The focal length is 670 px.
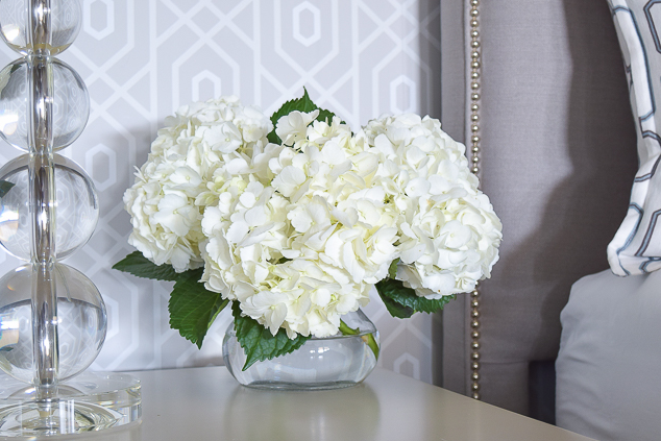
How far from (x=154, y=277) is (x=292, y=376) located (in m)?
0.21

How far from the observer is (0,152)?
38.1 inches

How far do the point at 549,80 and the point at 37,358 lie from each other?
834mm

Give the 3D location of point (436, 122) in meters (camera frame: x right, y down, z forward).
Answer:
(0.12, -0.11, 0.78)

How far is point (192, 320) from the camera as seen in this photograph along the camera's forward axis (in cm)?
75

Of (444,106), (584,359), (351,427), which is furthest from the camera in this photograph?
(444,106)

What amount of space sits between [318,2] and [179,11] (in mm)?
227

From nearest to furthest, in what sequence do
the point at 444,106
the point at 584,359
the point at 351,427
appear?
the point at 351,427
the point at 584,359
the point at 444,106

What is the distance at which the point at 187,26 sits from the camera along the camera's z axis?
1045 millimetres

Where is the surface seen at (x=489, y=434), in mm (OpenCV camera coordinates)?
(144, 194, 606)

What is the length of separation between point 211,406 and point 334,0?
0.70 meters

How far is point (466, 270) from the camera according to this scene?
71 centimetres

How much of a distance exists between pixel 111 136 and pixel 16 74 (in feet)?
1.12

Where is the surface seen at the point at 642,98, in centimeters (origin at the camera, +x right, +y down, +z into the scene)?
(43, -17, 93)

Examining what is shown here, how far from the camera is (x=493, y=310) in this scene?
106 centimetres

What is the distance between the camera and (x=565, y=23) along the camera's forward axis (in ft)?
3.53

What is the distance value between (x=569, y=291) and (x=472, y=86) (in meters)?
0.36

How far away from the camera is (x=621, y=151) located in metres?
1.09

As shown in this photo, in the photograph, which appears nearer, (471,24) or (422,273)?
(422,273)

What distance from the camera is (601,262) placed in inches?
42.6

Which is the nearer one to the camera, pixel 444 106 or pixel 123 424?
pixel 123 424

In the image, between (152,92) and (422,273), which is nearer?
(422,273)

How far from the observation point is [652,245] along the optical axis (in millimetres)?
867
